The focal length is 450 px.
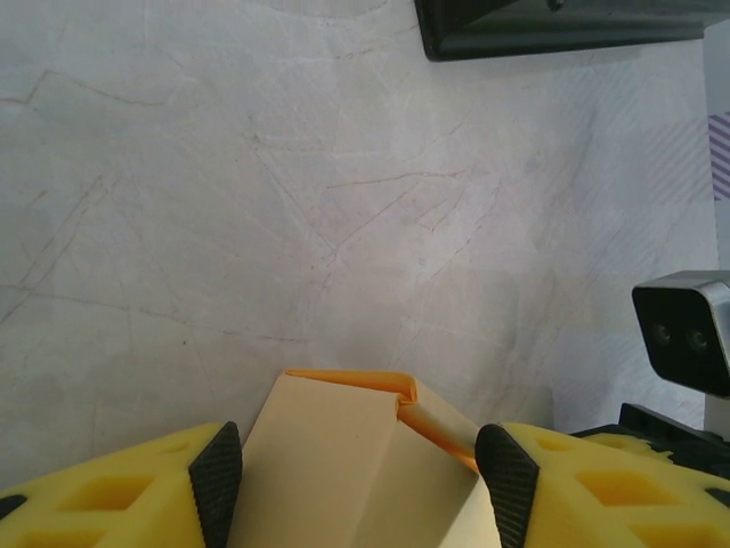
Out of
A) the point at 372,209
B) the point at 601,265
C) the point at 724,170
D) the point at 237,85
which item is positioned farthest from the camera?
the point at 724,170

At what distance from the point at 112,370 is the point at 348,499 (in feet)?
0.16

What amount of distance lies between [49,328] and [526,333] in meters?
0.17

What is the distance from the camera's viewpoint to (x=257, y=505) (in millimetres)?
89

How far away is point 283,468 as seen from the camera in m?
0.09

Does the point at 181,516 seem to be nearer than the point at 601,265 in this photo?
Yes

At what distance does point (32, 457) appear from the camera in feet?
0.25

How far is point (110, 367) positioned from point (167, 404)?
1.4 centimetres

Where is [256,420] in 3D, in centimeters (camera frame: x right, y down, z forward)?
(-2.4, 3.4, 10.4)

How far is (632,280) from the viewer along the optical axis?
27.1 cm

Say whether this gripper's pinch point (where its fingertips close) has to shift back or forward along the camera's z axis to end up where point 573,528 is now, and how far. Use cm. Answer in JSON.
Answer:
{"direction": "back", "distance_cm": 3.4}

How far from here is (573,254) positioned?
21.3cm

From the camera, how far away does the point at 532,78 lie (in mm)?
183

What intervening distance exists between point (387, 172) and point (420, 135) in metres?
0.02

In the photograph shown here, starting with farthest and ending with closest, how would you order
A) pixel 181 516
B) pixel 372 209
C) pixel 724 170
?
1. pixel 724 170
2. pixel 372 209
3. pixel 181 516

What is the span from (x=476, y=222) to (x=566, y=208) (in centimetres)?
7.4

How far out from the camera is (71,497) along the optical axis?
63 millimetres

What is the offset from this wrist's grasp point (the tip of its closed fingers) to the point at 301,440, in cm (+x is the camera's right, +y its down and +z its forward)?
(-1.3, -0.1, 0.0)

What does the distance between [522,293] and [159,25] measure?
15.4 centimetres

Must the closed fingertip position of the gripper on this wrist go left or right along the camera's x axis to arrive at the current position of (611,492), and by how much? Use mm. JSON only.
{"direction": "right", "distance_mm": 39}

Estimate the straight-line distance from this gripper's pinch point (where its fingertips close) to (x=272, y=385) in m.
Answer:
0.03

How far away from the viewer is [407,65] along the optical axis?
0.13 meters

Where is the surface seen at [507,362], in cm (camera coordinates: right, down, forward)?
(5.9, 3.4, 17.6)

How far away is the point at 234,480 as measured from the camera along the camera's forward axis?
0.291 feet

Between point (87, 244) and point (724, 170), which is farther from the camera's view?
point (724, 170)

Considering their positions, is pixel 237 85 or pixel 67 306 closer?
pixel 67 306

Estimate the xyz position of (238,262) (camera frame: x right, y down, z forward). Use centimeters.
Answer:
(-2.7, -0.3, 10.0)
